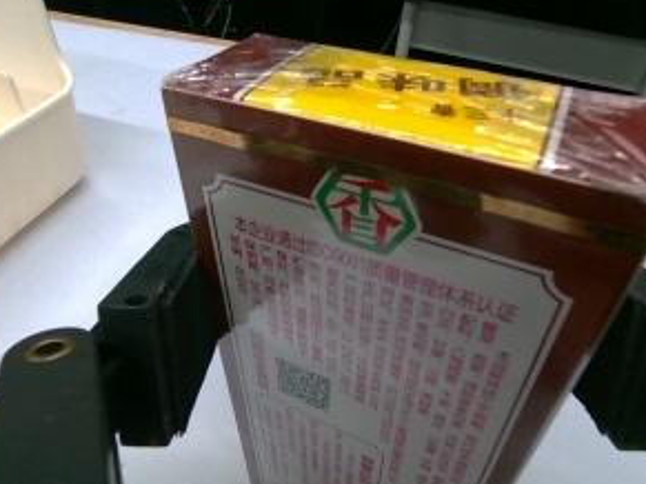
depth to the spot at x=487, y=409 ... 2.6 in
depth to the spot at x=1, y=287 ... 7.5 in
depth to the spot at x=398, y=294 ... 2.3 in
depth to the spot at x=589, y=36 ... 55.1 in
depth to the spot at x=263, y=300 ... 2.8 in
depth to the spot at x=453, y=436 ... 2.8 in
